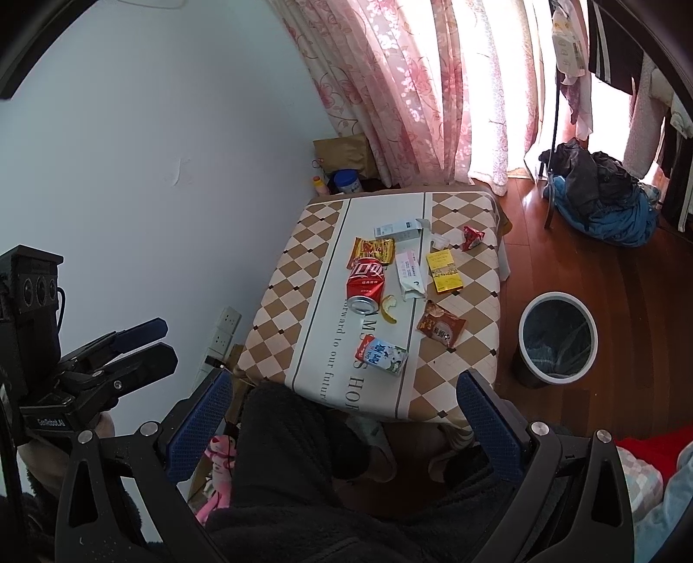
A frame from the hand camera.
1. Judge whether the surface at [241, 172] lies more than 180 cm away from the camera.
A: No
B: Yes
A
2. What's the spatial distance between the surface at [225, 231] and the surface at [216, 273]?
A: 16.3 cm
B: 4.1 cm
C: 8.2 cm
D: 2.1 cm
A
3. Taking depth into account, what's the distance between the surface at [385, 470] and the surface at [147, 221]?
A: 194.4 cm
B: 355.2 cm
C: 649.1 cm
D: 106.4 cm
D
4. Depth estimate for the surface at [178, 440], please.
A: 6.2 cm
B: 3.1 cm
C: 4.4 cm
A
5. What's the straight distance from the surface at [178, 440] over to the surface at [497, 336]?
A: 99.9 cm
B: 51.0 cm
B
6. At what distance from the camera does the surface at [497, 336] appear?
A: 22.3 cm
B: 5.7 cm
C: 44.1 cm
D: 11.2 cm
C
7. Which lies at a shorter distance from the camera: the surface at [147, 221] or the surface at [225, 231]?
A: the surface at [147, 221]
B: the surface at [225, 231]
A
